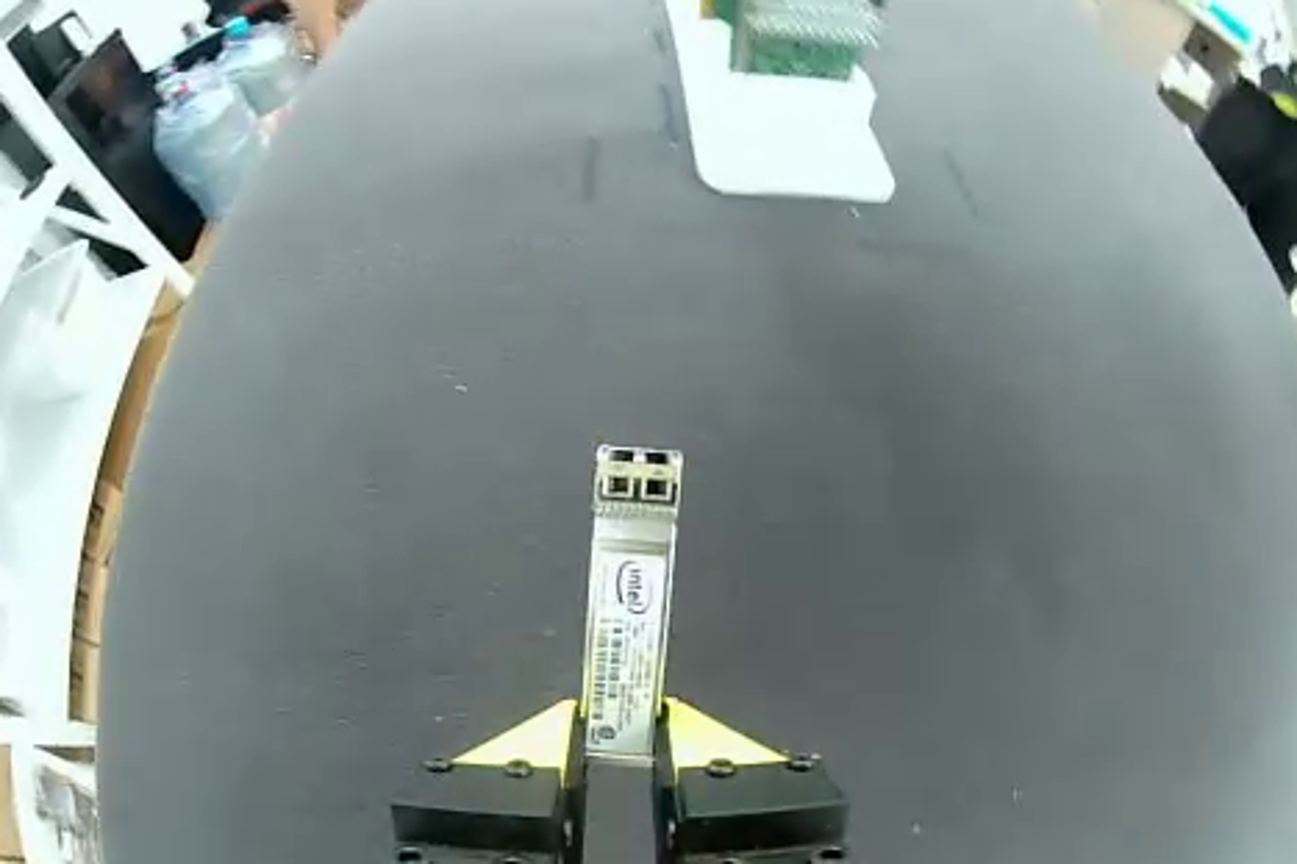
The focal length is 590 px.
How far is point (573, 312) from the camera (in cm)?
18.5
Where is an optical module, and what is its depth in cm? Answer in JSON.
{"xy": [626, 598], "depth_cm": 9.7}
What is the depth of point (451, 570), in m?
0.157
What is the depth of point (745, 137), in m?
0.211
